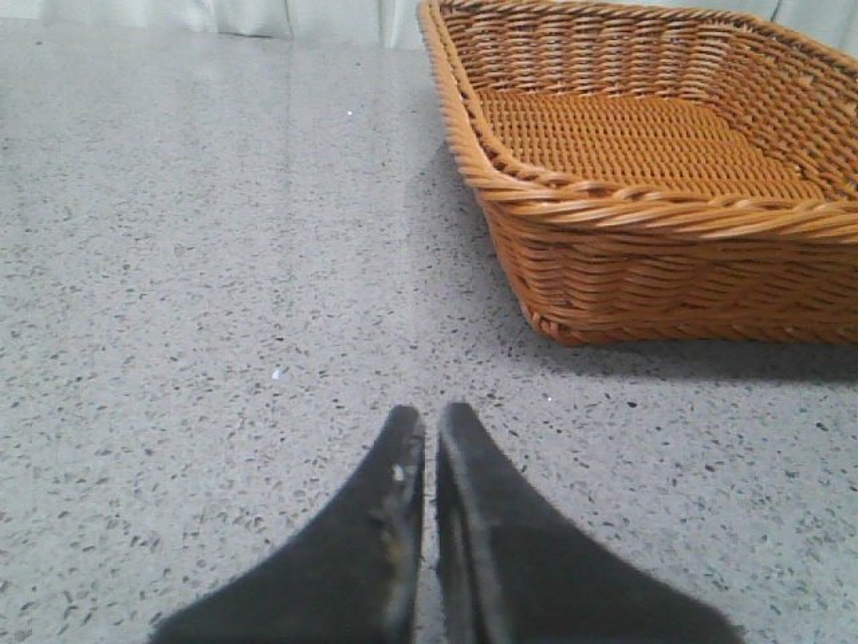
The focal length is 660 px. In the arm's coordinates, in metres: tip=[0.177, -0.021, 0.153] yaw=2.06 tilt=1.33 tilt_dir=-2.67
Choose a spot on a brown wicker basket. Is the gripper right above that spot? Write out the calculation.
Brown wicker basket: pixel (657, 160)
Spot straight below the gripper: (401, 631)
Gap right in the image ≈ 0.134 m
Gap up in the image ≈ 0.270 m
Image right, in the arm's axes = (cos(yaw), sin(yaw)) = (cos(2.06), sin(2.06)) = (-0.470, 0.883)
Image up, in the arm's axes = (-sin(yaw), cos(yaw)) = (-0.883, -0.470)
Move = gap right × image right + gap up × image up = 0.134 × (-0.470, 0.883) + 0.270 × (-0.883, -0.470) = (-0.301, -0.009) m
Goal = tip + move = (0.177, -0.021) + (-0.301, -0.009) = (-0.124, -0.030) m
Length of the move = √((-0.301)² + (-0.009)²) = 0.301 m
Lined up (within 0.02 m)? 0.301 ≥ 0.02, so no
